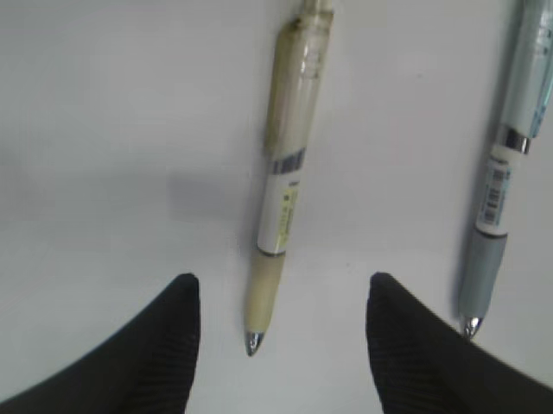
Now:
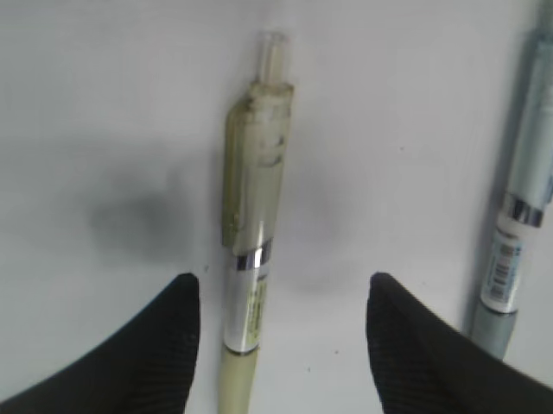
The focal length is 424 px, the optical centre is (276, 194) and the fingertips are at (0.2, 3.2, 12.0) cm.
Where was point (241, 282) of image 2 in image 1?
[276, 186]
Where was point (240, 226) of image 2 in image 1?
[280, 134]
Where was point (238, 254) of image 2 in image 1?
[275, 159]
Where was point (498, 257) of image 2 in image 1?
[491, 183]
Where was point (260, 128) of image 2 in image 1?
[304, 44]
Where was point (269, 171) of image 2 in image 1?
[308, 83]
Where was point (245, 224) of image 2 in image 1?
[284, 131]
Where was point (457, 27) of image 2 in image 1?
out of view
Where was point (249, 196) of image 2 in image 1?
[290, 104]
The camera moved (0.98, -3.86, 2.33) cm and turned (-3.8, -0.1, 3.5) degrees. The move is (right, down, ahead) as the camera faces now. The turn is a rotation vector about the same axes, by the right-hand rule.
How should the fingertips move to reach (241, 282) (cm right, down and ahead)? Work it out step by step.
Match in image 1: (276, 186)
Lens distortion: small
Without the rotation = (276, 186) rotated by (3.8, 0.1, -3.5) degrees = (275, 158)
Parallax in y = 158 - 282 = -124 px
Pixels from centre = 158 - 194 = -36 px
Depth = (focal length · move down - pixels from centre · move ahead) / parallax = (424 · (-3.86) - (-36) · 2.33) / (-124) = (-1636.64 - (-83.88)) / (-124) = -1552.76 / (-124) = 12.5 cm
Right of the camera = (x - centre x) · depth / focal length = (241 - 276) · 12.5 / 424 = -1.0 cm
Down from the camera = (y - centre y) · depth / focal length = (282 - 194) · 12.5 / 424 = 2.6 cm
Offset = (right, down, depth) - fingertips = (-1.0, 2.6, 12.5) - (0.2, 3.2, 12.0) = (-1.2, -0.6, 0.5) cm
Would closing now pinch that exact spot? maybe
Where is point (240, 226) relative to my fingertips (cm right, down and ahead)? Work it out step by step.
Match in image 1: (280, 134)
Lens distortion: small
Without the rotation = (280, 134) rotated by (3.8, 0.1, -3.5) degrees = (276, 105)
Parallax in y = 105 - 226 = -121 px
Pixels from centre = 105 - 194 = -89 px
Depth = (focal length · move down - pixels from centre · move ahead) / parallax = (424 · (-3.86) - (-89) · 2.33) / (-121) = (-1636.64 - (-207.37)) / (-121) = -1429.27 / (-121) = 11.8 cm
Right of the camera = (x - centre x) · depth / focal length = (240 - 276) · 11.8 / 424 = -1.0 cm
Down from the camera = (y - centre y) · depth / focal length = (226 - 194) · 11.8 / 424 = 0.9 cm
Offset = (right, down, depth) - fingertips = (-1.0, 0.9, 11.8) - (0.2, 3.2, 12.0) = (-1.2, -2.3, -0.2) cm
Would closing now pinch that exact spot? no
